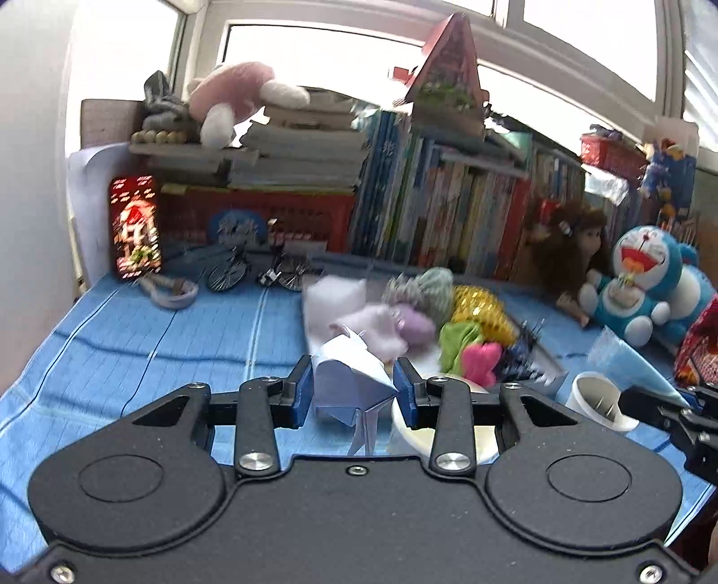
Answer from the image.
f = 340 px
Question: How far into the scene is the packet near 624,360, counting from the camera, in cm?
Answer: 15.4 cm.

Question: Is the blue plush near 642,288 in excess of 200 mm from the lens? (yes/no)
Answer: Yes.

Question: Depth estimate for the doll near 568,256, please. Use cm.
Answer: 58.4 cm.

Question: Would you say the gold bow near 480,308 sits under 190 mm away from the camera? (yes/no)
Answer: No.

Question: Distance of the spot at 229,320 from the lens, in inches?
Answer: 15.3 in.

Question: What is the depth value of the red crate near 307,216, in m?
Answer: 0.547 m.

